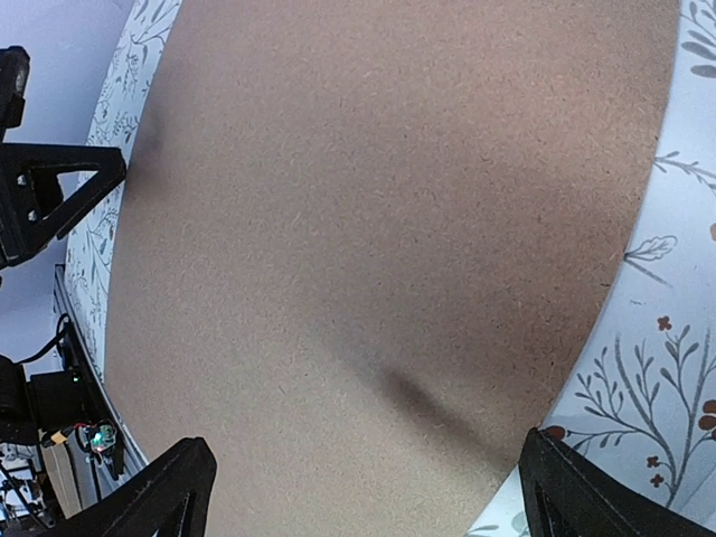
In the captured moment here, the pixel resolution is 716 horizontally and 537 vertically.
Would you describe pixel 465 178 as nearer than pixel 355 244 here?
Yes

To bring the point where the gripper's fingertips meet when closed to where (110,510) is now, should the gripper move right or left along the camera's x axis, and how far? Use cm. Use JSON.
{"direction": "left", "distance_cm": 5.2}

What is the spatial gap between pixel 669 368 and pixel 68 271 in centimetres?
54.3

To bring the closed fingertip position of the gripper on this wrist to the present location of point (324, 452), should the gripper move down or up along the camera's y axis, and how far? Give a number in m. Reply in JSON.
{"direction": "down", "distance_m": 0.021}

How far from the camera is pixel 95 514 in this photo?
5.2cm

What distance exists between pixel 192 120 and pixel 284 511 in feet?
0.704

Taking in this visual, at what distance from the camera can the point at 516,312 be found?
3.90 inches

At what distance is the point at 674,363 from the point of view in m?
0.073

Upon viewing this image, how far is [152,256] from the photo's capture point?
22.1 centimetres

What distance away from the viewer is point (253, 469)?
6.49 inches

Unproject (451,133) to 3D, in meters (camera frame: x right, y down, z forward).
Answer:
(0.028, -0.040, 0.109)

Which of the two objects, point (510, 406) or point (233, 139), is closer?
point (510, 406)

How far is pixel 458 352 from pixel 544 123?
2.80 inches

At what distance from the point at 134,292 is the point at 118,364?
0.082 metres

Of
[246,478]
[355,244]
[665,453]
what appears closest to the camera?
[665,453]

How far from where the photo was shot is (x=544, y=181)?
0.094 metres

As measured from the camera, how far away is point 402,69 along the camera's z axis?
11.9cm

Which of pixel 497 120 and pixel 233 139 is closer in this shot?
pixel 497 120

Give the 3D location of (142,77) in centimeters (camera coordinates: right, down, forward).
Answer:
(-17.9, -15.5, 25.3)

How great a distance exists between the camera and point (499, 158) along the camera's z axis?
101mm

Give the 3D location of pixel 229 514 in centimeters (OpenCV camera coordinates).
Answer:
(-7.6, 14.4, 18.2)

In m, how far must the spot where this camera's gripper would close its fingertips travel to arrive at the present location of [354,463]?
0.044

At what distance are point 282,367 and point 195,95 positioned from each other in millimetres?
163

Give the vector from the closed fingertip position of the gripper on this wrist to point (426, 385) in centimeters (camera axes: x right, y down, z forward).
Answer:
(2.0, -1.5, 2.1)

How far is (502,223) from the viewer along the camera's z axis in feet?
0.332

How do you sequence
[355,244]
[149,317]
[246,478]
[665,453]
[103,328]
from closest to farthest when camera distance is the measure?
[665,453], [355,244], [246,478], [149,317], [103,328]

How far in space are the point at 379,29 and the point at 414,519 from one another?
180mm
